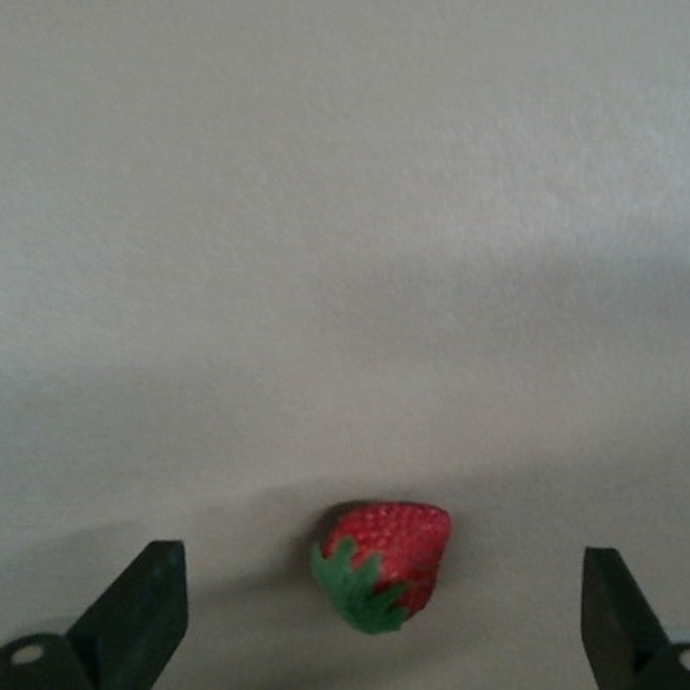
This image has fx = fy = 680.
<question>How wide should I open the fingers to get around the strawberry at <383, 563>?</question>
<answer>~3.7 centimeters</answer>
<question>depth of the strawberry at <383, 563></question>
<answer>~16.9 centimeters</answer>
